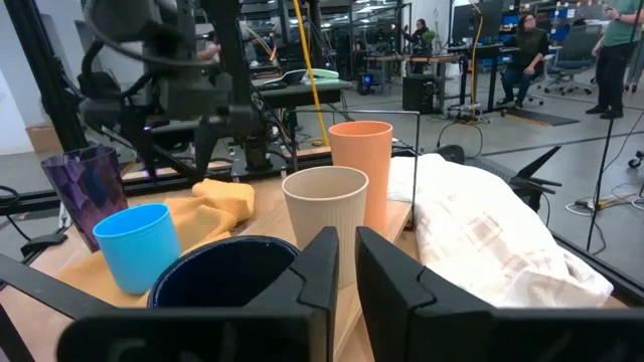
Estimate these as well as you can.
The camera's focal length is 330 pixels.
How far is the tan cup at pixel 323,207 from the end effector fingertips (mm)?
169 mm
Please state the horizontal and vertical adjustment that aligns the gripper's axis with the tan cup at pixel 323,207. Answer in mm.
left 8 mm, down 63 mm
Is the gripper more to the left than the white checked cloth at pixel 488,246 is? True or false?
true
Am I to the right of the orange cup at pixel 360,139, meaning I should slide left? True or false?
false
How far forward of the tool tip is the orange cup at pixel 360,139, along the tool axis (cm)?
25.7 cm
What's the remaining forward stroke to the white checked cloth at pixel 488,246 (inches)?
9.5 in
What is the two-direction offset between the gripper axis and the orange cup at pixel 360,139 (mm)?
right 34 mm, down 26 mm
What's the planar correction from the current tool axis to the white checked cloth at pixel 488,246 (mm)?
right 192 mm, down 154 mm
